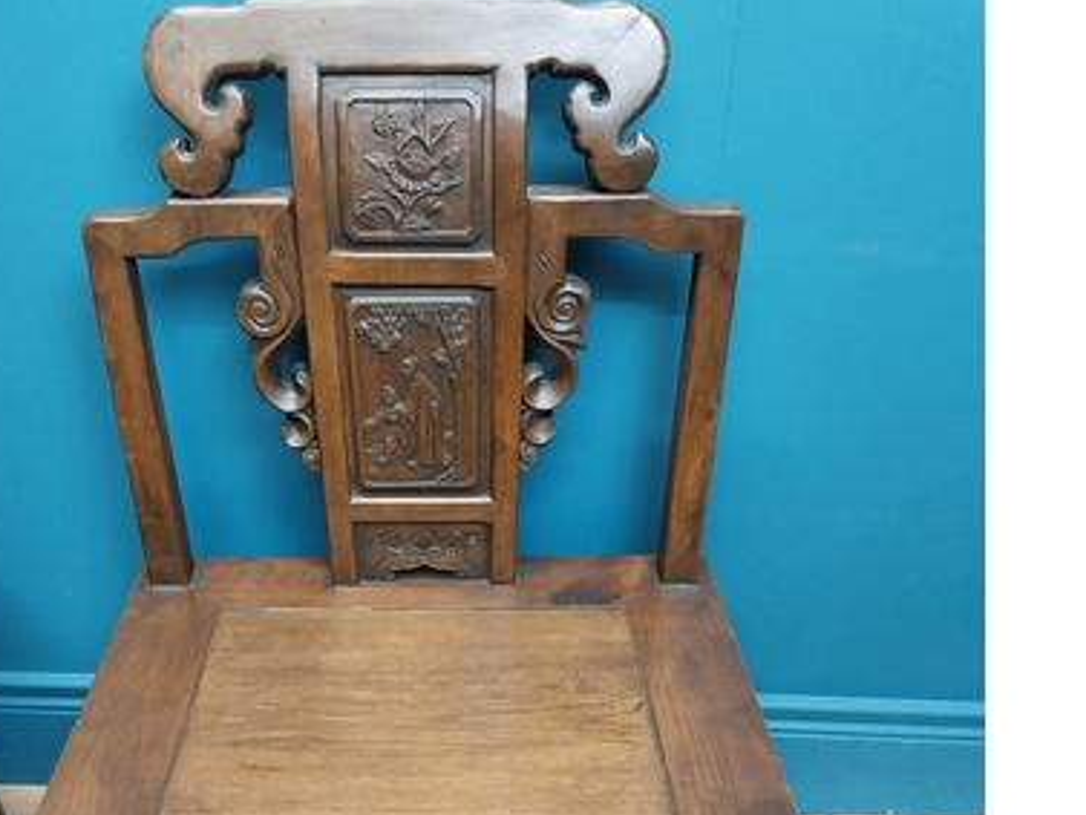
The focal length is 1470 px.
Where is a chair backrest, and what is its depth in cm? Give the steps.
Position in the image: (413, 260)
Edge pixels: (326, 1), (511, 577)
Size in pixels = sqrt((511 - 326)^2 + (577 - 1)^2) = 605 px
Actual size ≈ 44.1 cm
Distance = focal length * actual size / size in pixels = 1470 * 44.1 / 605 = 107.2 cm
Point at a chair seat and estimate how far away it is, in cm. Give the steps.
Position in the image: (416, 790)
Edge pixels: (47, 796), (784, 784)
Size in pixels = sqrt((784 - 47)^2 + (796 - 784)^2) = 737 px
Actual size ≈ 52.1 cm
Distance = focal length * actual size / size in pixels = 1470 * 52.1 / 737 = 103.9 cm
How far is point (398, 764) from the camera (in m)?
1.059
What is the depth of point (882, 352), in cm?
122.5
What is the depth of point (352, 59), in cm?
101.5
